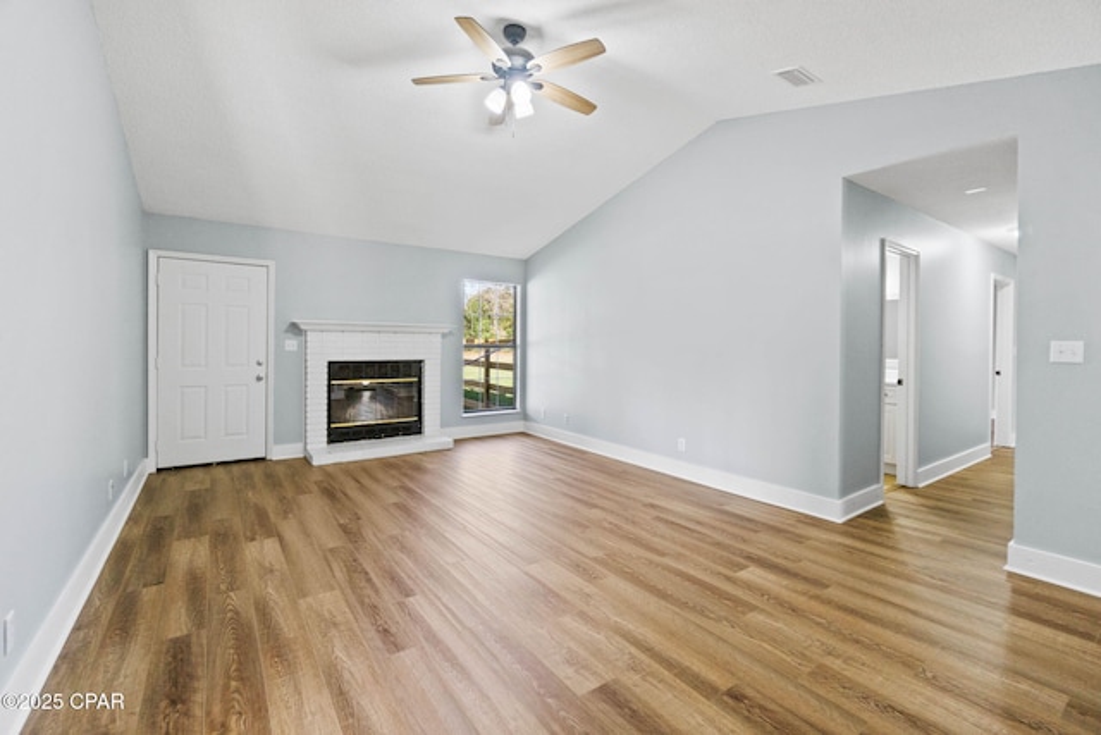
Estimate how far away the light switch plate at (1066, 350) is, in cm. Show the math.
Opposite edges: (1048, 352), (1084, 352)
Actual size: about 19.2 cm
Size in the image = 1084 - 1048 = 36 px
Focal length: about 500 px
Distance from the camera = focal length * actual size / size in the image = 500 * 19.2 / 36 = 266.7 cm
